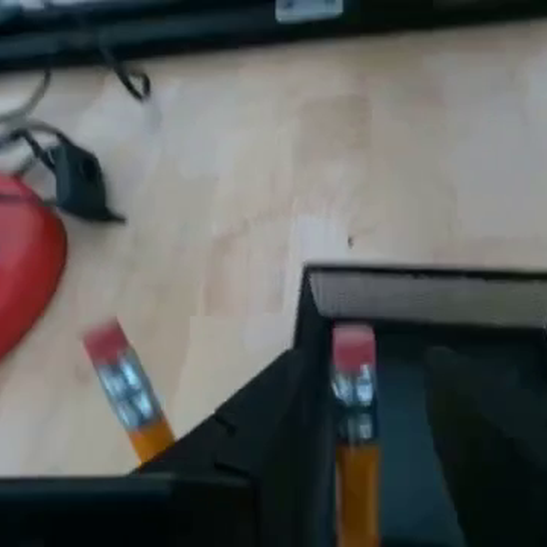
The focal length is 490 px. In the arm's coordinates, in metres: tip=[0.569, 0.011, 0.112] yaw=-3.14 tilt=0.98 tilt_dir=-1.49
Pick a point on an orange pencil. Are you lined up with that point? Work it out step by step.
Orange pencil: at (354, 418)
Spot straight below the gripper: (374, 482)
Gap right in the picture ≈ -0.001 m
Gap up in the picture ≈ -0.021 m (measured in the arm's xy plane; from this camera angle, the point appears above the landing spot)
Picture right, in the arm's axes = (cos(yaw), sin(yaw)) = (cos(-3.14), sin(-3.14)) = (-1.000, -0.002)
Picture up, in the arm's axes = (-sin(yaw), cos(yaw)) = (0.002, -1.000)
Move = gap right × picture right + gap up × picture up = -0.001 × (-1.000, -0.002) + (-0.021) × (0.002, -1.000) = (0.001, 0.021) m
Goal = tip + move = (0.569, 0.011) + (0.001, 0.021) = (0.570, 0.032) m
Length of the move = √(0.001² + 0.021²) = 0.021 m
Lined up (within 0.02 m)? 0.021 ≥ 0.02, so no
